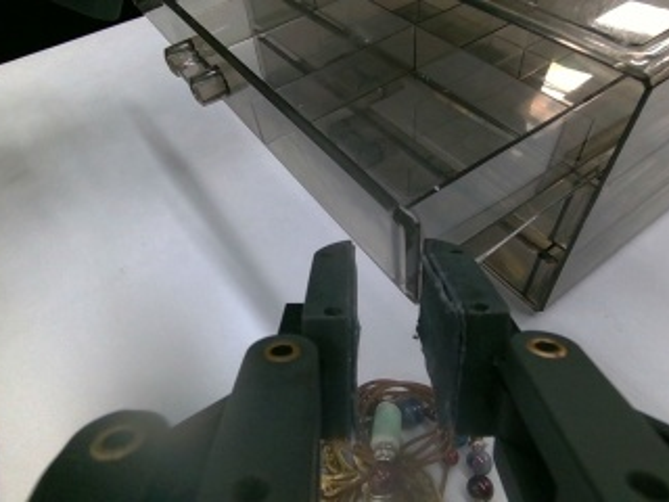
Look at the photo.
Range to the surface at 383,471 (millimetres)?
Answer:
about 138 mm
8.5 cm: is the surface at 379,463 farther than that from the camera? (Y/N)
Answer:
Y
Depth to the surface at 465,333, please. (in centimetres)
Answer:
about 7.2 cm
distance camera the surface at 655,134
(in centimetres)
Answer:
about 12.4 cm
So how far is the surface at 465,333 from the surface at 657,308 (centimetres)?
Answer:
about 14.9 cm
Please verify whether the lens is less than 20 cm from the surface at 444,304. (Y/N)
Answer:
Y
